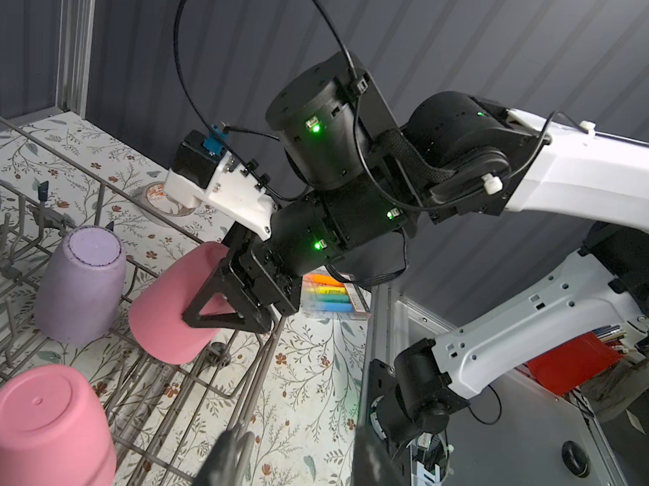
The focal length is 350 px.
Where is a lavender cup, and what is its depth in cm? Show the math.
Location: (85, 275)
Endpoints: (68, 343), (97, 226)
Size in pixels = √((97 - 68)² + (343 - 226)²) = 121 px
Physical size ≈ 11.6 cm
Depth = focal length × physical size / size in pixels = 350 × 11.6 / 121 = 33.6 cm
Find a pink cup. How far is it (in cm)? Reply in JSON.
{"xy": [49, 450], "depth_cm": 22.4}
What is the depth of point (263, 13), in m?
0.579
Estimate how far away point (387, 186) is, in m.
0.252
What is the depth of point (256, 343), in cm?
52.4
